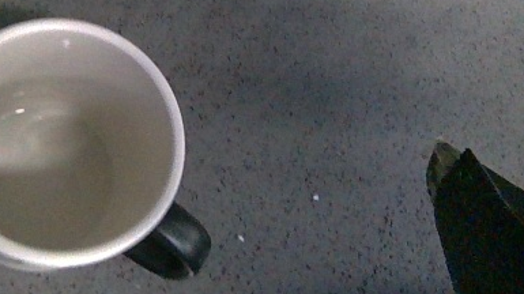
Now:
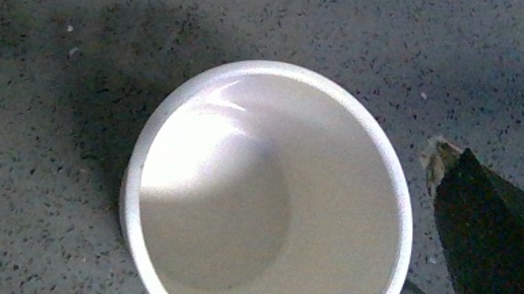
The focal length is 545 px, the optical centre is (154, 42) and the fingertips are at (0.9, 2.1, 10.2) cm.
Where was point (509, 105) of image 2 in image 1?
[314, 112]
